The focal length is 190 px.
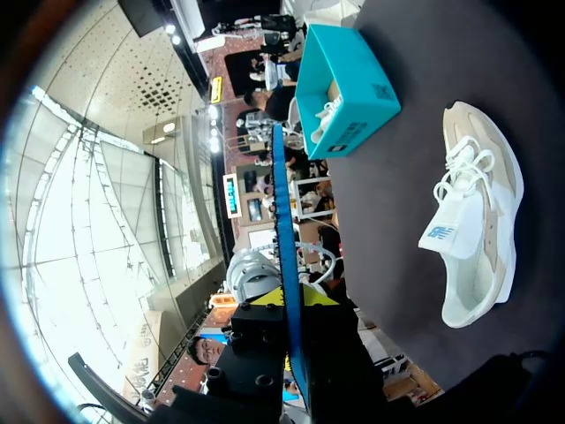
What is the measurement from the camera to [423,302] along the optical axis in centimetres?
32.3

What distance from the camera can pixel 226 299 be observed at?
4.610 metres

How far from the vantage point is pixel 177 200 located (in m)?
5.589

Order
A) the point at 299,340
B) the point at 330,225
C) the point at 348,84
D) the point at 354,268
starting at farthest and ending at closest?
the point at 330,225 → the point at 354,268 → the point at 348,84 → the point at 299,340

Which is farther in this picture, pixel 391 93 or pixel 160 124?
pixel 160 124

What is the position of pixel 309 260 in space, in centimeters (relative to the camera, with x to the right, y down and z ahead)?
(22.0, 66.4, 283.2)

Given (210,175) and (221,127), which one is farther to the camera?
(210,175)

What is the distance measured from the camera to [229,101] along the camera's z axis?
5113 millimetres

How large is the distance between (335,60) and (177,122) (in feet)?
22.854

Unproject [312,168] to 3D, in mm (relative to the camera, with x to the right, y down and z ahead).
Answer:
(286, -834, 3082)

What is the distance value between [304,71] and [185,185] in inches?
257.71

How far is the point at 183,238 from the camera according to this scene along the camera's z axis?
5.715 meters

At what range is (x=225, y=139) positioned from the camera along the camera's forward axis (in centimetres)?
583.4

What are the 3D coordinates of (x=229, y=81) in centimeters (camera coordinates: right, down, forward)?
(-222.1, -455.3, 473.5)

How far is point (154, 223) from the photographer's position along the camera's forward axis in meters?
4.736

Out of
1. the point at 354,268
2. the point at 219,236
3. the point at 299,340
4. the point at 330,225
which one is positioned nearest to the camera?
the point at 299,340

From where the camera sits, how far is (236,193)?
6481 mm

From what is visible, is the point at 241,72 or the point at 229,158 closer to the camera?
the point at 241,72

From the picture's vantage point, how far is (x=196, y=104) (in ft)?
16.424

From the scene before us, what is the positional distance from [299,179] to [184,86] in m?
5.406

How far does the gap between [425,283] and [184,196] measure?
6924 mm

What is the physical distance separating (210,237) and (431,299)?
748.8 cm

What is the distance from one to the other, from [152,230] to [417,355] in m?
6.461
